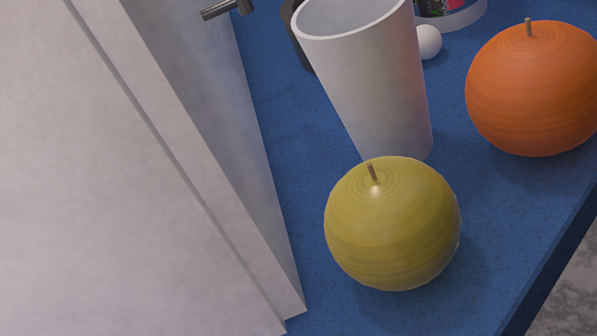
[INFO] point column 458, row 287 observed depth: 29.4 cm.
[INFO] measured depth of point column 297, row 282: 32.0 cm.
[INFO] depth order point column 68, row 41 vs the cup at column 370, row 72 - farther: The cup at column 370, row 72.
